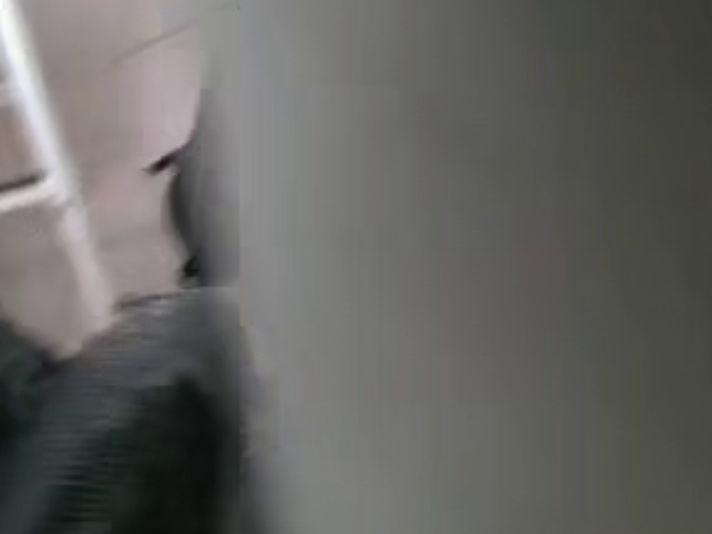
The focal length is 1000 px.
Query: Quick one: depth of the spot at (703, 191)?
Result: That's 4.6 cm.
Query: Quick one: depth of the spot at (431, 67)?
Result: That's 4.9 cm.
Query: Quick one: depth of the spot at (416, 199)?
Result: That's 5.2 cm.
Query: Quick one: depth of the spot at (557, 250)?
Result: That's 4.5 cm.
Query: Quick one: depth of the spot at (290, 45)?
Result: That's 5.1 cm.
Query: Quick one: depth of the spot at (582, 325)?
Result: That's 4.4 cm.
